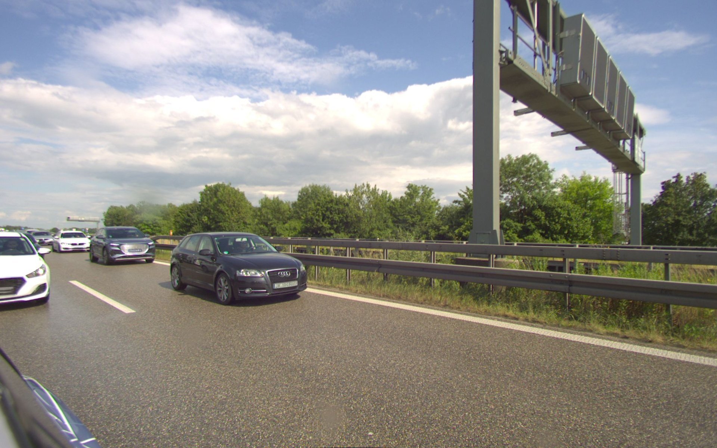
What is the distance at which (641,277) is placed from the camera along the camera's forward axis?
5.95 metres

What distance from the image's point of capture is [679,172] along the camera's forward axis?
3234 centimetres

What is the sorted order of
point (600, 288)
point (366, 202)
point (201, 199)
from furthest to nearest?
point (201, 199) → point (366, 202) → point (600, 288)

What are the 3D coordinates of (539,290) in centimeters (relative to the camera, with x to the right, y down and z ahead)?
(342, 120, 681)

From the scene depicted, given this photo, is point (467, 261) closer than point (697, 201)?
Yes

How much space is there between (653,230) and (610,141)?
26.1 meters

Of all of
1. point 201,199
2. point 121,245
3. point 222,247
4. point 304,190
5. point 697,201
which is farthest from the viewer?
point 201,199

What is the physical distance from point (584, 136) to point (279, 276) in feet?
44.7

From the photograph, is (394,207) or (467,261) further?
(394,207)

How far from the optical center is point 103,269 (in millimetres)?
14141

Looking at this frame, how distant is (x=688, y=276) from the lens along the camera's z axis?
5800 millimetres

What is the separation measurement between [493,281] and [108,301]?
7.62 metres

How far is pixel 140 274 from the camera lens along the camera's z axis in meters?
12.3

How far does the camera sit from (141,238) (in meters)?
16.6

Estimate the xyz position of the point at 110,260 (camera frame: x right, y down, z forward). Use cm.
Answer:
(-1020, 155, 1567)

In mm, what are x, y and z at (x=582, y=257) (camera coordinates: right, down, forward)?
(3678, 540, 5965)

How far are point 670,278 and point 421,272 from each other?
3988 mm

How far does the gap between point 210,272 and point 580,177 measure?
135 ft

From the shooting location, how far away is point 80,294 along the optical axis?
27.9 feet

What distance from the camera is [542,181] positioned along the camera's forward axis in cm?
3232

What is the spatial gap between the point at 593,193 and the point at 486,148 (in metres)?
35.2

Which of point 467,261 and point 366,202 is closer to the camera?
point 467,261

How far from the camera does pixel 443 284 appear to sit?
26.8 ft
